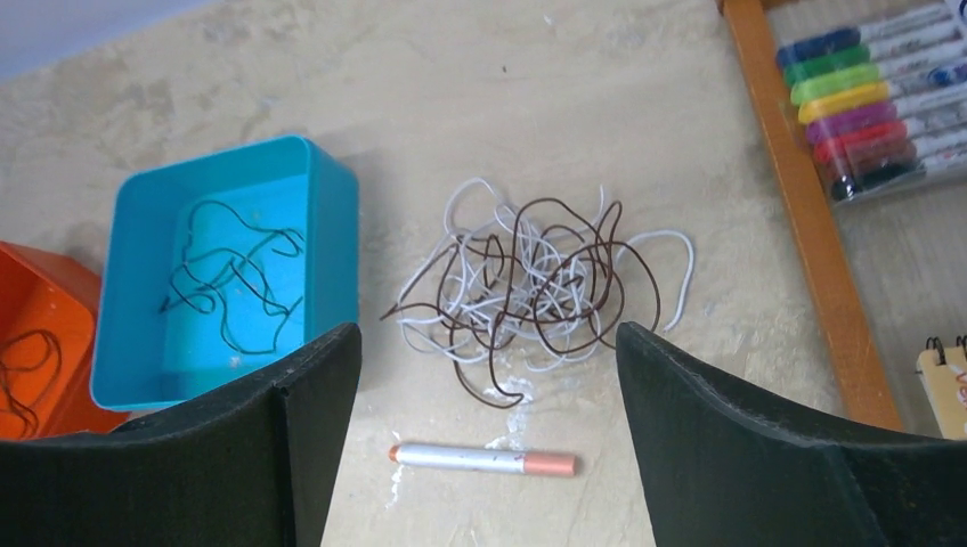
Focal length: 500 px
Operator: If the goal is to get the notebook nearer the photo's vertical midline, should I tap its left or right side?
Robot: right
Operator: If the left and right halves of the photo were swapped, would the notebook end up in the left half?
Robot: yes
